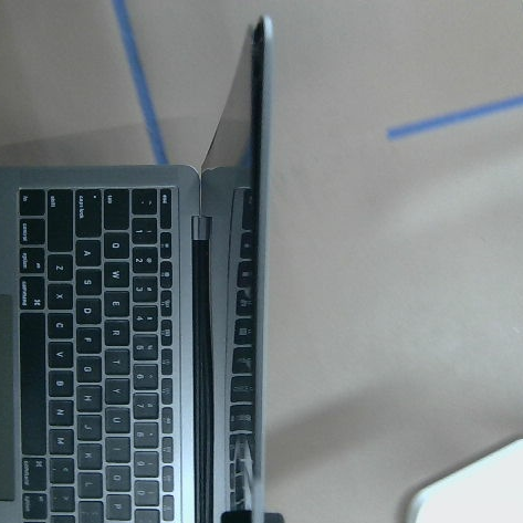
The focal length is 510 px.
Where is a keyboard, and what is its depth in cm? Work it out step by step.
Pixel: (97, 264)
Edge pixels: (20, 360), (176, 358)
Size in pixels = √((176 − 20)² + (360 − 358)²) = 156 px
Actual size ≈ 10.8 cm
Depth = focal length × actual size ÷ size in pixels = 510 × 10.8 ÷ 156 = 35.3 cm
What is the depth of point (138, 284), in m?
0.37
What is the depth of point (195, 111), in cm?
40.8
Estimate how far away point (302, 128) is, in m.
0.44
